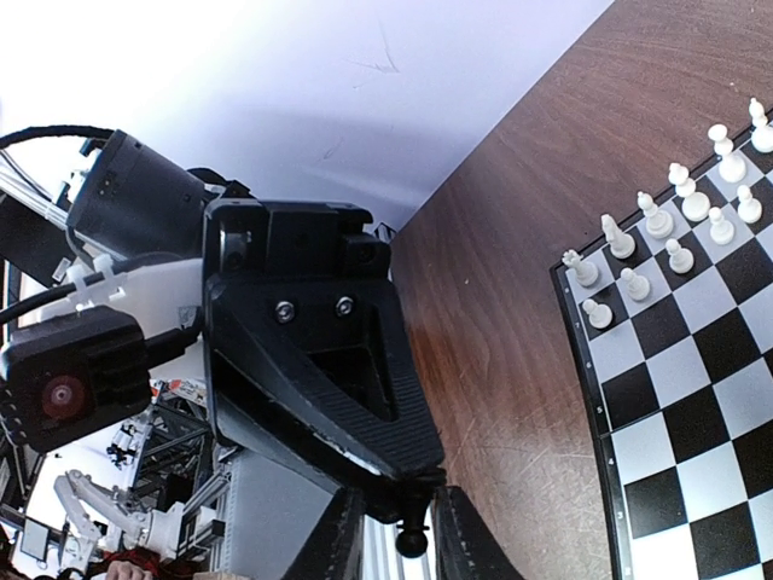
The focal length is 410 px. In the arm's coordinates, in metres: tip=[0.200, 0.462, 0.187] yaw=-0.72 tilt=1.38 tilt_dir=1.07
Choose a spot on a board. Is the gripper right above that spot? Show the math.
Board: at (678, 380)
Going straight down, the gripper lands at: (399, 507)
Offset right in the picture ≈ 0.057 m
Offset up in the picture ≈ 0.070 m
Picture right, in the arm's axes = (cos(yaw), sin(yaw)) = (cos(-0.72), sin(-0.72)) = (0.752, -0.659)
Picture up, in the arm's axes = (-sin(yaw), cos(yaw)) = (0.659, 0.752)
Move = offset right · picture right + offset up · picture up = 0.057 · (0.752, -0.659) + 0.070 · (0.659, 0.752) = (0.089, 0.015) m
Target = tip + move = (0.200, 0.462) + (0.089, 0.015) = (0.289, 0.477) m
Distance to move = √(0.089² + 0.015²) = 0.090 m
Lined up (within 0.02 m)? 0.090 ≥ 0.02, so no
